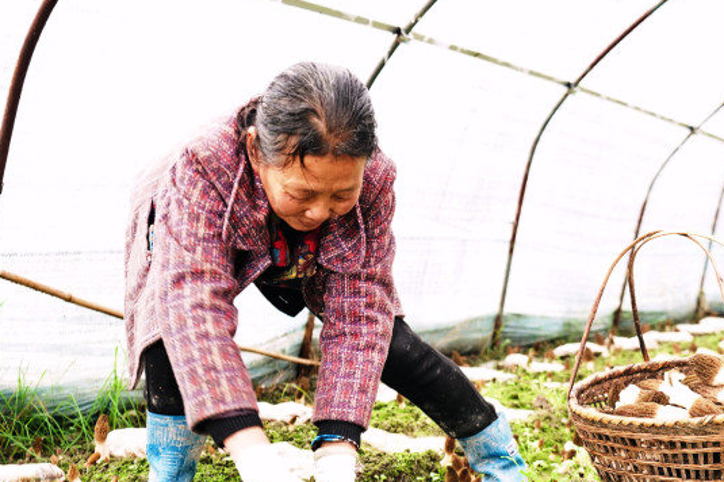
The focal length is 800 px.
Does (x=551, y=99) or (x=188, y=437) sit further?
(x=551, y=99)

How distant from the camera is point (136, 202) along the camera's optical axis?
2668mm

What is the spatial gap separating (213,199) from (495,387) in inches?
117

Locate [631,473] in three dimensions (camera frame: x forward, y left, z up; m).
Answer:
(2.51, -0.87, -0.75)

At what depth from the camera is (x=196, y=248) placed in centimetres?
220

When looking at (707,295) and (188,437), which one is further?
(707,295)

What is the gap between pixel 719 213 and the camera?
26.0ft

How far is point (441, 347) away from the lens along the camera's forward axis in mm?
5484

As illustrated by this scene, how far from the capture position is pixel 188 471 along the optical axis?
102 inches

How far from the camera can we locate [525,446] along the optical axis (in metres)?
3.58

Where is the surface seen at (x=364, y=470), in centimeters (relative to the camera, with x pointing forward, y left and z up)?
(308, -1, -89)

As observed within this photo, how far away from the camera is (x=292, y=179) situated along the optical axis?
83.1 inches

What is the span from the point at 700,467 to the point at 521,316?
12.3 ft

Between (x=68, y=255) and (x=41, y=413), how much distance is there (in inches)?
28.1

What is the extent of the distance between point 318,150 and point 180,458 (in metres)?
1.13

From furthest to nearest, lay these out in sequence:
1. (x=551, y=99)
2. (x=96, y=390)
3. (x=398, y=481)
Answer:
(x=551, y=99) > (x=96, y=390) > (x=398, y=481)

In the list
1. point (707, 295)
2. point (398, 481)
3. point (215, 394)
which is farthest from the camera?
point (707, 295)

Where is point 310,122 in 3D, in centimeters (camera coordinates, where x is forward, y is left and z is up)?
(202, 13, 30)

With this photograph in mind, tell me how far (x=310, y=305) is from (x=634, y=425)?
113 cm

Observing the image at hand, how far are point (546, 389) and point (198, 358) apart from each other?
3.14 m

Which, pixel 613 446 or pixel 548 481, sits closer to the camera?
pixel 613 446

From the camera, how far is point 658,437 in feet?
7.74

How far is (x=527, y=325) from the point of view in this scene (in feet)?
20.2
